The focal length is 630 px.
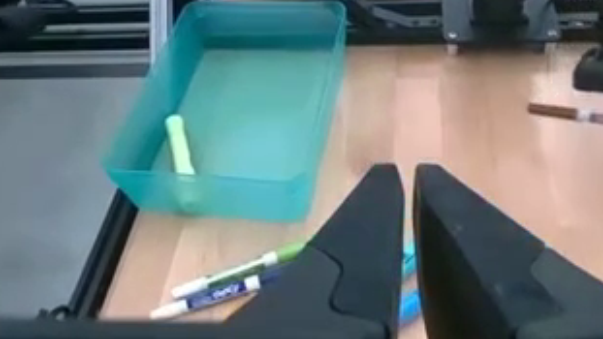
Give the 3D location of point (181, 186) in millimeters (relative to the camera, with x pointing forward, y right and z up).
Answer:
(559, -102, -14)

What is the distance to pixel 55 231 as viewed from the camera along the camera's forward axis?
172.6cm

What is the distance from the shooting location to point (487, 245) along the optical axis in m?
0.076

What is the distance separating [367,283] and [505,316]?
0.014m

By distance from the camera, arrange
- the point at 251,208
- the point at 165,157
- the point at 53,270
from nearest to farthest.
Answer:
the point at 251,208
the point at 165,157
the point at 53,270

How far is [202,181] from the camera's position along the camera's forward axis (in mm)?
548

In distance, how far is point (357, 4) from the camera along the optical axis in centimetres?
69.9

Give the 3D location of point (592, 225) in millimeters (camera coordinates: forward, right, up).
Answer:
(521, 244, -47)

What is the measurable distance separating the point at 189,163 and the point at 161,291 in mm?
130

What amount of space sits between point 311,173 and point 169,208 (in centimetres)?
13.4

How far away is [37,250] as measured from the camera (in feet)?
5.546

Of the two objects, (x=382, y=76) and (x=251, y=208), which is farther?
(x=382, y=76)

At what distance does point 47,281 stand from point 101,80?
0.758 metres

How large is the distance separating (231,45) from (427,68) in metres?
0.234

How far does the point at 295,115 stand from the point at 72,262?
117.1cm

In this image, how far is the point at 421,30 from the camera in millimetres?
694

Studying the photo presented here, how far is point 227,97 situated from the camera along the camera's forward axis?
693mm

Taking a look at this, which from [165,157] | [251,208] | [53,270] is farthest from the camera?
[53,270]

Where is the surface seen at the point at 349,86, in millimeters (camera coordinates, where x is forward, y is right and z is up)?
(681, 54, 91)

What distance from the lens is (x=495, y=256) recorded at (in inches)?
2.88

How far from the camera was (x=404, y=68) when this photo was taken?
0.684 m
